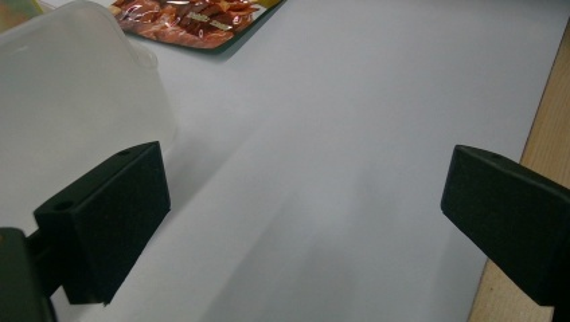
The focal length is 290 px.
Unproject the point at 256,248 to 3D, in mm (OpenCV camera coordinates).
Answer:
(-14, 42, 141)

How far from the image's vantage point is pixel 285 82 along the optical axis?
0.213 m

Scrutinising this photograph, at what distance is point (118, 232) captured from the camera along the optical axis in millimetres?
70

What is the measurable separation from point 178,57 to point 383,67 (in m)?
0.165

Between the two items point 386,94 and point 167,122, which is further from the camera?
point 386,94

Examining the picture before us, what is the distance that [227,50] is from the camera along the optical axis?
242mm

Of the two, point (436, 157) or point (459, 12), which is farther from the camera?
point (459, 12)

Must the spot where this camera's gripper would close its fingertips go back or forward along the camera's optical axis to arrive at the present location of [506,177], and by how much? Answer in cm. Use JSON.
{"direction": "back", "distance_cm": 4.1}

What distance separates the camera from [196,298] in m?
0.129

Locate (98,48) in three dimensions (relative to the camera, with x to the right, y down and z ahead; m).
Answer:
(-0.074, -0.045, 0.115)

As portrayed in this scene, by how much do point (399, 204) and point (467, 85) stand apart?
11.0cm

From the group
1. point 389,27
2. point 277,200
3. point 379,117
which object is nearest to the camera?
point 277,200

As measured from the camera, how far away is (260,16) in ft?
0.884

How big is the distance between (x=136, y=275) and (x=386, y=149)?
0.482ft

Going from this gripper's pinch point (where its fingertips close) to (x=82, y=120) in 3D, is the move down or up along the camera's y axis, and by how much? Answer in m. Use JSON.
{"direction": "up", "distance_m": 0.020}

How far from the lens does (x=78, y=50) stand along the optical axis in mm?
109

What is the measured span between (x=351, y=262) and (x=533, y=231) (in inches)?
3.10

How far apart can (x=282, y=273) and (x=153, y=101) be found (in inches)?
4.29

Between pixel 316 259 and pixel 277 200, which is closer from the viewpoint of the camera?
pixel 316 259

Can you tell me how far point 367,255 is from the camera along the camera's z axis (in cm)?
13.4

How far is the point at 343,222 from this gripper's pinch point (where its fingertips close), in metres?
0.048

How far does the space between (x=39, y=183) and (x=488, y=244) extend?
0.536 feet

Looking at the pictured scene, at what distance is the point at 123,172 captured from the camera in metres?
0.071

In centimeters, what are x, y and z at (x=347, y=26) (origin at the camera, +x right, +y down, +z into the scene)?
(5.4, -11.6, 25.0)

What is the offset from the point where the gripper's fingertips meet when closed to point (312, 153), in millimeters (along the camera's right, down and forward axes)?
(6, -6, 61)

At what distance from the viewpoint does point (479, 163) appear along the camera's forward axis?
0.255ft

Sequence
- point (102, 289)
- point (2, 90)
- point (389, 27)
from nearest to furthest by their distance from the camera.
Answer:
point (102, 289)
point (2, 90)
point (389, 27)
